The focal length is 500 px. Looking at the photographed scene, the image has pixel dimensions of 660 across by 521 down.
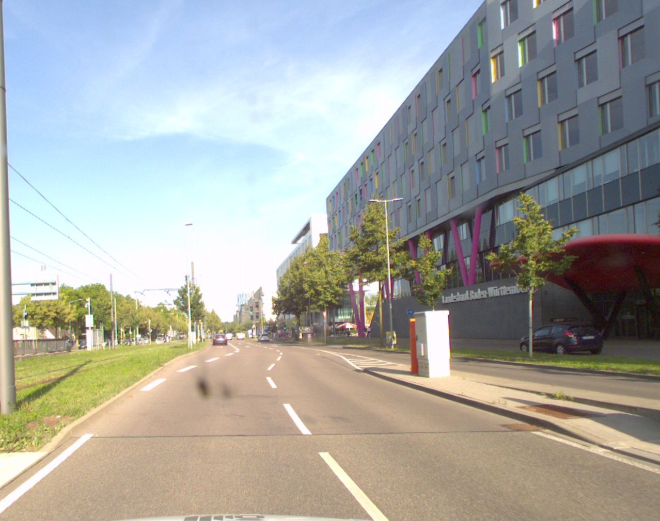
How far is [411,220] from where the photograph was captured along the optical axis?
63823 millimetres

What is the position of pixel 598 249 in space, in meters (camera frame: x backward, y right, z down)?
(-28.79, 12.82, -0.28)

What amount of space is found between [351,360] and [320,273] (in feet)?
112

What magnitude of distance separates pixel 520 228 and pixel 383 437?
18.3 m

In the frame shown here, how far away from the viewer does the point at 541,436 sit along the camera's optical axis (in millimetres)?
7360

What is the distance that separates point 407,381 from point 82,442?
29.8 feet

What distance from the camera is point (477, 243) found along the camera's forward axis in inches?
1954

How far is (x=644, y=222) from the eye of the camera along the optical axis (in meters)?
34.7

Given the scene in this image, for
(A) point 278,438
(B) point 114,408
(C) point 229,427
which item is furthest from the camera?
(B) point 114,408

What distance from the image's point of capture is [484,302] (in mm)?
47751

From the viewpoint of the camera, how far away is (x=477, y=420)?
847 centimetres

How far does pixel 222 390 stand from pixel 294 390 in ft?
5.98

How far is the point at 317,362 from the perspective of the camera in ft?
73.3

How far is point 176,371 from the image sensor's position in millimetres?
17548

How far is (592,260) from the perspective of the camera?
31651 mm

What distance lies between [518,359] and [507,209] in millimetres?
28089

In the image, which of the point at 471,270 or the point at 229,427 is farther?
the point at 471,270

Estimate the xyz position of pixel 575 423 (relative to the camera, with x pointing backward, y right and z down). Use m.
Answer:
(-7.83, 3.36, 2.33)

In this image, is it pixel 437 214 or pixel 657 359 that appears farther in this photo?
pixel 437 214

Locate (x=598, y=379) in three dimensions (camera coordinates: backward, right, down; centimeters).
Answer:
(-1422, 655, 307)

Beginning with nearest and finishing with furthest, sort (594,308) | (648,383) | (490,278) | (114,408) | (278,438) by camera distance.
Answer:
(278,438)
(114,408)
(648,383)
(594,308)
(490,278)

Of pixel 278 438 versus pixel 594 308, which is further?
pixel 594 308

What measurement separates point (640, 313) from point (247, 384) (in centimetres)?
2999
